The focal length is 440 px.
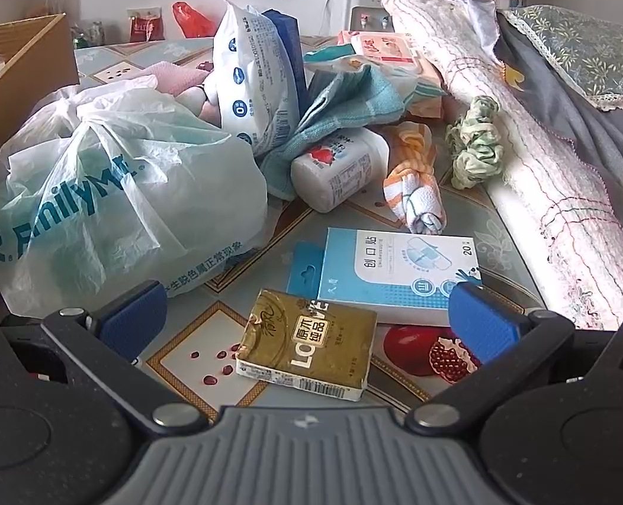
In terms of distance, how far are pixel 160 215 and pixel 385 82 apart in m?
0.23

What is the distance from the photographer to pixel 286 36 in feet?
1.17

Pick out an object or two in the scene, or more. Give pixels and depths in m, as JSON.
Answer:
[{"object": "gold tissue pack", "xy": [306, 344], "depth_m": 0.265}, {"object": "teal towel", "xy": [341, 105], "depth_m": 0.368}, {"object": "white bottle", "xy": [338, 172], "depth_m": 0.361}, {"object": "blue-white tissue pack", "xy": [258, 81], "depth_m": 0.338}, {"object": "light blue plaster box", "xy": [394, 270], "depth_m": 0.316}, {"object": "rolled white mat", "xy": [526, 129], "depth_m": 0.395}]

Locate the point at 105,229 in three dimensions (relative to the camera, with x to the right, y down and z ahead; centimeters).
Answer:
(-13.0, -1.1, 26.3)

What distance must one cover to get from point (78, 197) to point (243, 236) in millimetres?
116

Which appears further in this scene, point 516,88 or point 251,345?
point 516,88

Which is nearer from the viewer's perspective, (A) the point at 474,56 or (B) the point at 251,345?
(B) the point at 251,345

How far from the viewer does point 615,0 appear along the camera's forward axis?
69.47 inches

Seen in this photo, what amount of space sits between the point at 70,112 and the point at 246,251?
0.17 m

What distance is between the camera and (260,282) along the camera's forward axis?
33.2 centimetres

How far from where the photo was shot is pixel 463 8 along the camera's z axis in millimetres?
665

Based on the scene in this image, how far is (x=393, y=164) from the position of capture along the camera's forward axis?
388mm

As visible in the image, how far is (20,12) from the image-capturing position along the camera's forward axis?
4.877 feet

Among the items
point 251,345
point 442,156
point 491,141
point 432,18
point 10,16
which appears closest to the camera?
point 251,345

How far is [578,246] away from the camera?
30.5 cm

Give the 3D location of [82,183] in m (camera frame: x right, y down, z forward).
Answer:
(-0.146, -0.040, 0.256)

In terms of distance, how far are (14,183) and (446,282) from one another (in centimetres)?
30.5

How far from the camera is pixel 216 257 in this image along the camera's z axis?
1.008 feet
